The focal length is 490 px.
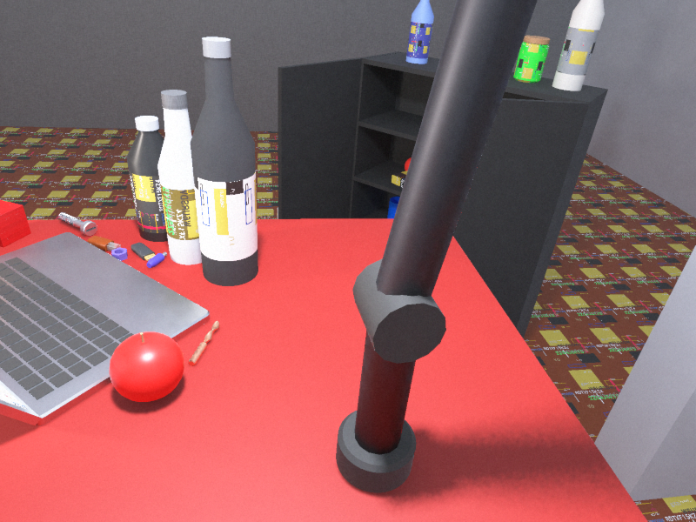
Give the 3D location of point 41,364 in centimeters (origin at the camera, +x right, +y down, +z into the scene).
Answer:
(-31.1, 10.5, 49.5)

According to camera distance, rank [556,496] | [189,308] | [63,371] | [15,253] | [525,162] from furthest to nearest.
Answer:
[525,162]
[15,253]
[189,308]
[63,371]
[556,496]

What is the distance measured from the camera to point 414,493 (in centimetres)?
41.8

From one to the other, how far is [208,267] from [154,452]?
0.270 meters

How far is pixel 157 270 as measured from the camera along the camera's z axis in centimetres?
67.7

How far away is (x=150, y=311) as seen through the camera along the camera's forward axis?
1.909 feet

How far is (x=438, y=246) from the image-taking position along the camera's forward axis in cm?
30.8

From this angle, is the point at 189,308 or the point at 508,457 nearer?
the point at 508,457

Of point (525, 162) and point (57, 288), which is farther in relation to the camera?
point (525, 162)

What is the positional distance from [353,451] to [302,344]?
0.181m

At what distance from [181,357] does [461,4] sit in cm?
39.1

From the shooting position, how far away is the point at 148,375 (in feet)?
1.470

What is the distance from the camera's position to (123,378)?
1.464 ft

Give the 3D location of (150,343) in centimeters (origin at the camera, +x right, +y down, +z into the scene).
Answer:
(-18.7, 7.8, 46.2)

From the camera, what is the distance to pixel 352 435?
1.386 ft

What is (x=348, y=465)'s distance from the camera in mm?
409

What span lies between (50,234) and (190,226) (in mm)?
246
